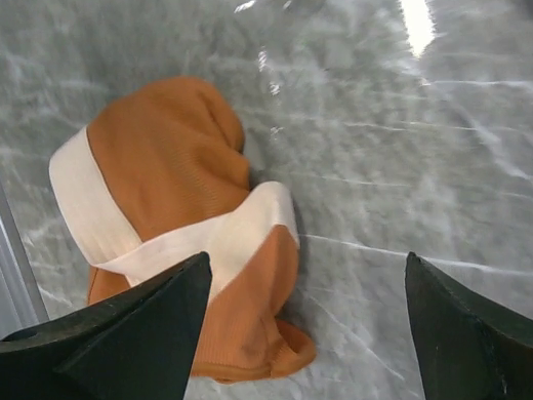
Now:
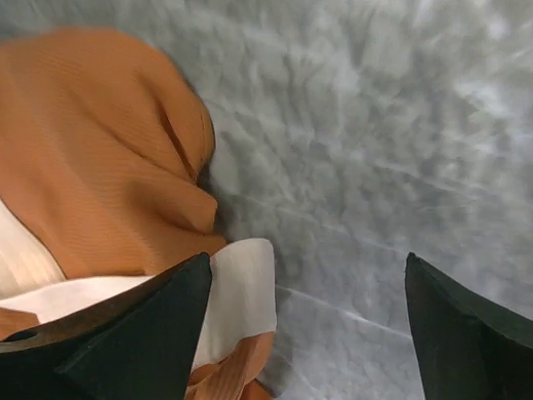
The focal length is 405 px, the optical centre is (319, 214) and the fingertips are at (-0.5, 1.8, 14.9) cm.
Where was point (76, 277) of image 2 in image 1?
[151, 239]
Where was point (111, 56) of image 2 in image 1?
[181, 84]
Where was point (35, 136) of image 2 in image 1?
[136, 144]
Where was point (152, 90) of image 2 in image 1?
[205, 99]
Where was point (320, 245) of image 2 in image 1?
[323, 193]
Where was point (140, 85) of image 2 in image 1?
[198, 95]
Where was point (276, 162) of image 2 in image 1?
[284, 140]
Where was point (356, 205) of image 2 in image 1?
[340, 156]
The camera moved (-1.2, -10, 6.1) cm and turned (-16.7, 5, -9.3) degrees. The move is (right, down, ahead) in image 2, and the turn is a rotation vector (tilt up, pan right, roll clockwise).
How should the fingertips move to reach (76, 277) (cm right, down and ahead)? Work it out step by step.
Same point in image 1: (151, 239)
Lens distortion: small
Corrected for the turn = (151, 239) rotated by (16.7, -5, 9.3) degrees = (109, 85)
Parallax in y = 85 − 277 = -192 px
Pixels from centre = 85 − 214 = -129 px
Depth = (focal length × move down − pixels from centre × move ahead) ÷ parallax = (405 × (-10) − (-129) × 6.1) ÷ (-192) = (-4050 − (-786.9)) ÷ (-192) = -3263.1 ÷ (-192) = 17.0 cm
Right of the camera = (x − centre x) × depth ÷ focal length = (76 − 319) × 17.0 ÷ 405 = -10.2 cm
Down from the camera = (y − centre y) × depth ÷ focal length = (277 − 214) × 17.0 ÷ 405 = 2.6 cm
From the fingertips = (right, down, depth) − fingertips = (-10.2, 2.6, 17.0) − (-0.5, 1.8, 14.9) = (-9.7, 0.8, 2.1) cm
Between the fingers? no
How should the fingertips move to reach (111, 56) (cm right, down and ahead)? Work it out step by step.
Same point in image 1: (181, 84)
Lens distortion: small
Corrected for the turn = (181, 84) rotated by (16.7, -5, 9.3) degrees = (152, -102)
Parallax in y = -102 − 56 = -158 px
Pixels from centre = -102 − 214 = -316 px
Depth = (focal length × move down − pixels from centre × move ahead) ÷ parallax = (405 × (-10) − (-316) × 6.1) ÷ (-158) = (-4050 − (-1927.6)) ÷ (-158) = -2122.4 ÷ (-158) = 13.4 cm
Right of the camera = (x − centre x) × depth ÷ focal length = (111 − 319) × 13.4 ÷ 405 = -6.9 cm
Down from the camera = (y − centre y) × depth ÷ focal length = (56 − 214) × 13.4 ÷ 405 = -5.2 cm
From the fingertips = (right, down, depth) − fingertips = (-6.9, -5.2, 13.4) − (-0.5, 1.8, 14.9) = (-6.4, -7.0, -1.5) cm
Between the fingers? no
